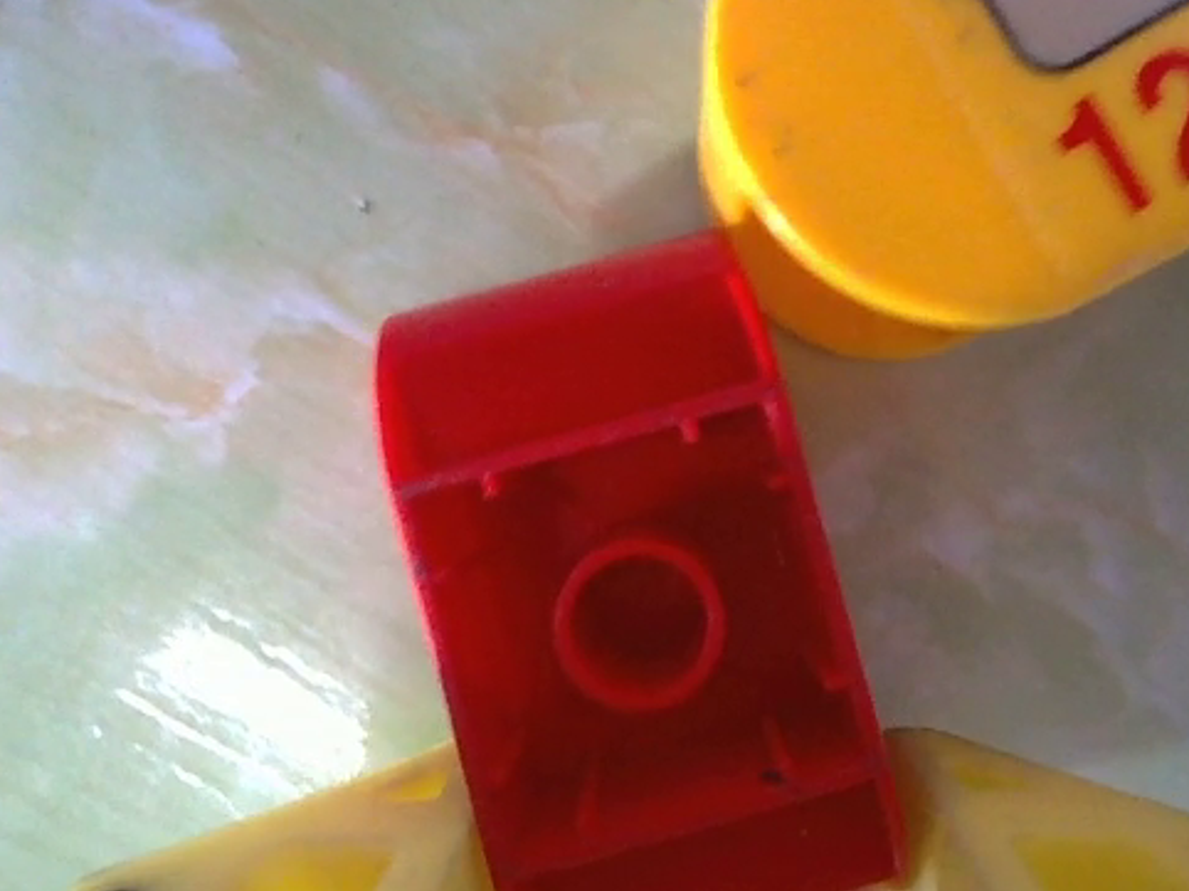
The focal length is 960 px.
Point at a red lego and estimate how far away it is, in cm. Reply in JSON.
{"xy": [669, 734], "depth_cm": 7.8}
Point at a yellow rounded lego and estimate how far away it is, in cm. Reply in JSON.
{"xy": [1027, 50], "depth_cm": 6.7}
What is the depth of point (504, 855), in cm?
7.3
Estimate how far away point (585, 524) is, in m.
0.077
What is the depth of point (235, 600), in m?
0.097
